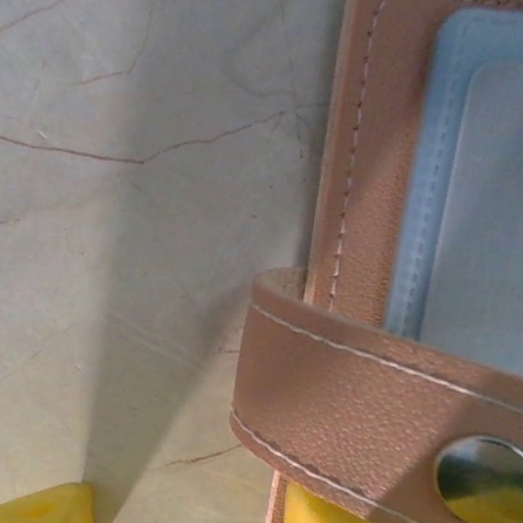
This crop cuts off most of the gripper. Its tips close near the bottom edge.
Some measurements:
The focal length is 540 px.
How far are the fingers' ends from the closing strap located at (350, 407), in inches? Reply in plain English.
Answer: Right now, the closing strap located at (350, 407) is 1.7 in from the gripper tips.
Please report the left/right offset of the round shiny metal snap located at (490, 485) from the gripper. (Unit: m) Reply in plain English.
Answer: The horizontal offset in the image from the tool tip to the round shiny metal snap located at (490, 485) is 0.030 m right.
